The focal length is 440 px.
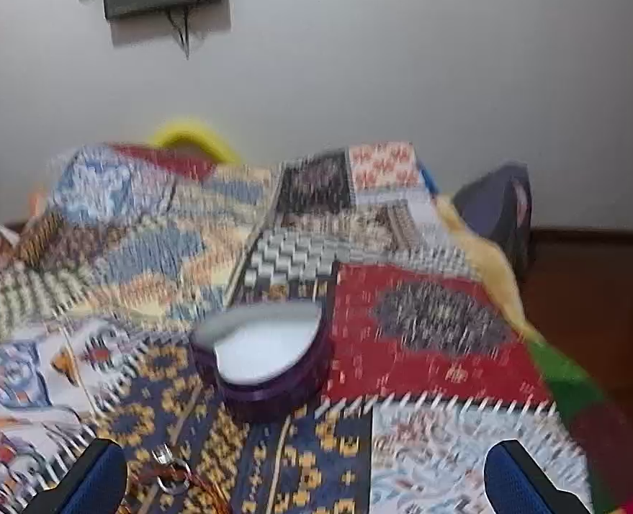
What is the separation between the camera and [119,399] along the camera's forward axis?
29.1cm

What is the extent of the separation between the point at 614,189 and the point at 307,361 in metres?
1.98

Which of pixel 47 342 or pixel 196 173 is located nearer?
pixel 47 342

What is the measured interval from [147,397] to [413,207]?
549mm

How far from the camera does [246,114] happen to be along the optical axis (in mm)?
1472

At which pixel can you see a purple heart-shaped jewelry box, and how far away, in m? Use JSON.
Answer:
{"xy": [262, 355], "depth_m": 0.287}

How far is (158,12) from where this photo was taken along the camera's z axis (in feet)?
4.17

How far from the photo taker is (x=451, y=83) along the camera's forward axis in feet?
4.76

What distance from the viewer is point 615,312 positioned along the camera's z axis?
1.37 meters

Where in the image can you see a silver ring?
(170, 476)

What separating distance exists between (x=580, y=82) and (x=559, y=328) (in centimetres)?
97.4

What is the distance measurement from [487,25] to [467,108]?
32.9cm

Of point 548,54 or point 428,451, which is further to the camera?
point 548,54

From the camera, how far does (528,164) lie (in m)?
1.60

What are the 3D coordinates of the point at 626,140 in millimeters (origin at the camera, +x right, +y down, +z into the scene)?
(1341, -560, 1551)

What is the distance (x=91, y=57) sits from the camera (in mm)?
1318

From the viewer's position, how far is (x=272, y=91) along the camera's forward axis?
144.2 cm

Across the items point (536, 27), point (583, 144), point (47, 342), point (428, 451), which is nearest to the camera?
point (428, 451)

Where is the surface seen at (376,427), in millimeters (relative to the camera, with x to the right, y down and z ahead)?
(35, 96, 238)
